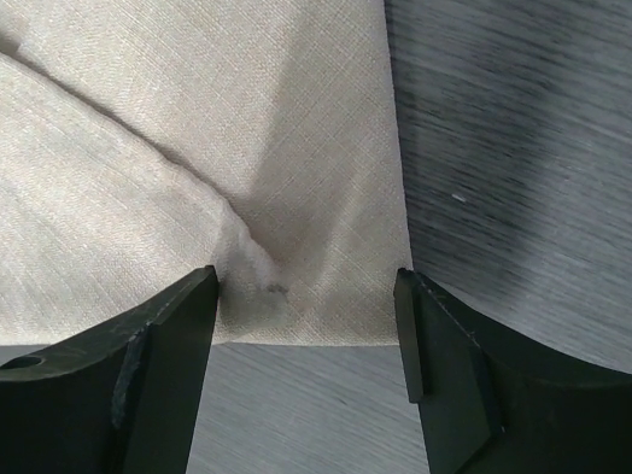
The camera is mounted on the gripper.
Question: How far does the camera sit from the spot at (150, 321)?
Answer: ~0.097 meters

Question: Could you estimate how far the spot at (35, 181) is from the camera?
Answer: ~0.186 meters

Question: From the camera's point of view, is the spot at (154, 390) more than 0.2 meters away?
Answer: no

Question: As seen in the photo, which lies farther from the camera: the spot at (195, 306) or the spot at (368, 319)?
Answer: the spot at (368, 319)

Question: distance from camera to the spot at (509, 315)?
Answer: ~0.151 meters

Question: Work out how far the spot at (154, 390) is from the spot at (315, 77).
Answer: ~0.092 meters

